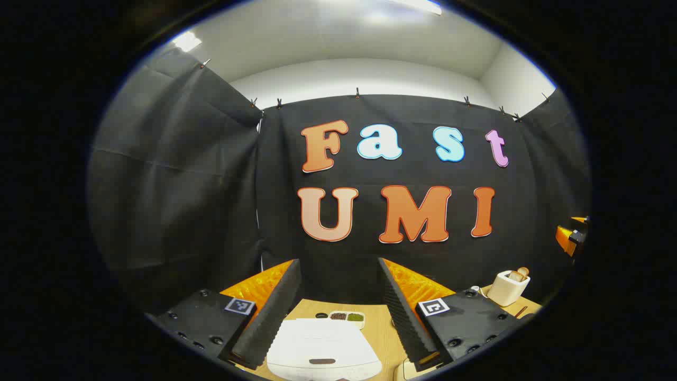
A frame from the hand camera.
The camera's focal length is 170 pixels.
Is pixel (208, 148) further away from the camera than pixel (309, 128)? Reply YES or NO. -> NO.
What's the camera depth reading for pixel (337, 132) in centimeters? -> Approximately 94 cm.
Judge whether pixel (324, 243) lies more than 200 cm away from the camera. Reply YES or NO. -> NO.
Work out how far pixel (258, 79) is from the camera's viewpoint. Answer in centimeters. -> Approximately 117 cm.
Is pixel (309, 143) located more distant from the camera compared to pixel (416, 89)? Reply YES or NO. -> NO.
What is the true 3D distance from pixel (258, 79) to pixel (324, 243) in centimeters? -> Approximately 175 cm.
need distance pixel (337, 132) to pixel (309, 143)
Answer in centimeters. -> Approximately 18 cm.
